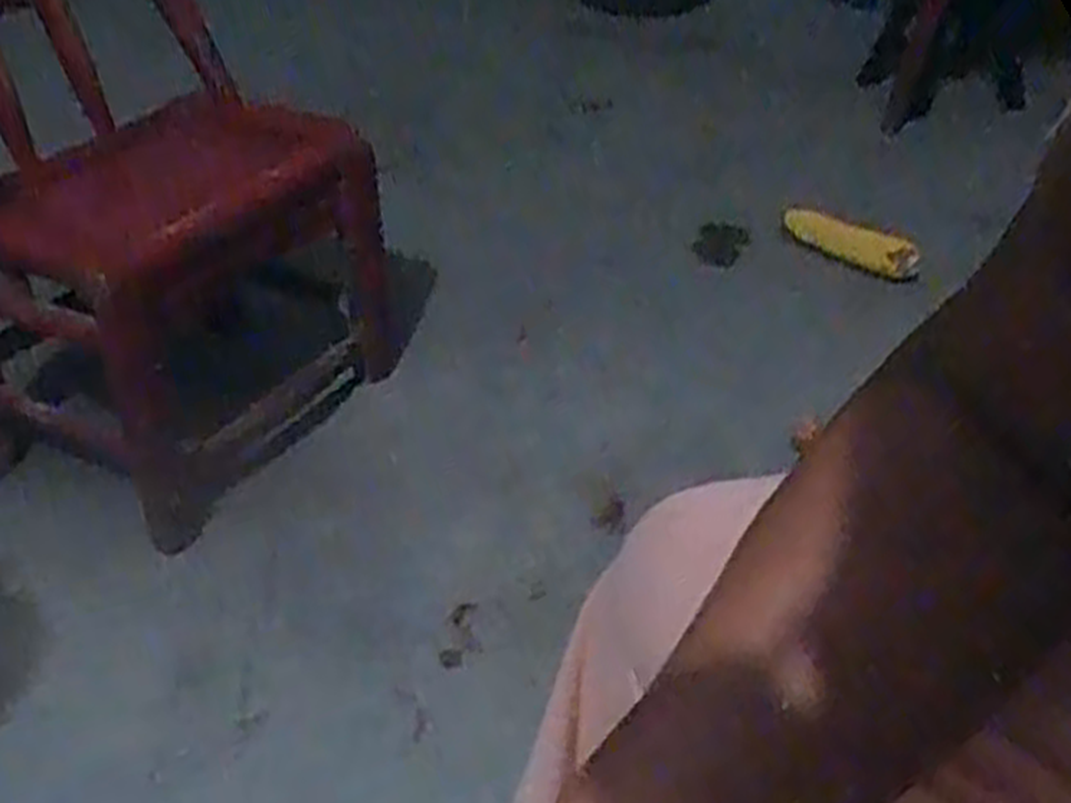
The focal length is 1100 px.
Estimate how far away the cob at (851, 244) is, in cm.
153.1
